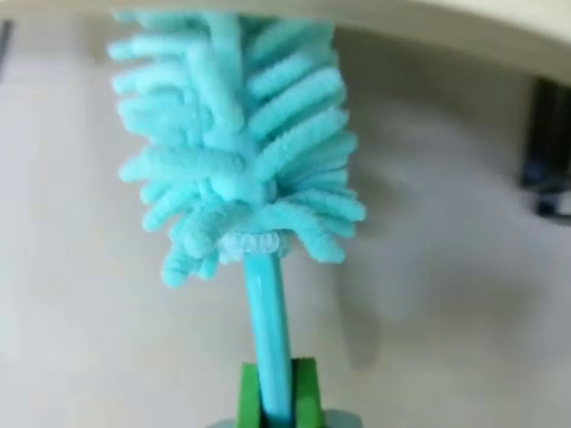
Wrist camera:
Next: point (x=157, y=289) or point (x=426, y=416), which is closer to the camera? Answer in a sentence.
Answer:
The nearer one is point (x=426, y=416).
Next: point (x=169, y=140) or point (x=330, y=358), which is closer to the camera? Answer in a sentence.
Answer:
The nearer one is point (x=169, y=140).
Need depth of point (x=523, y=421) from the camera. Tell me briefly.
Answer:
17.7 cm from the camera.
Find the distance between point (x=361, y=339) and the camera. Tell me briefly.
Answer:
About 20.7 cm from the camera.
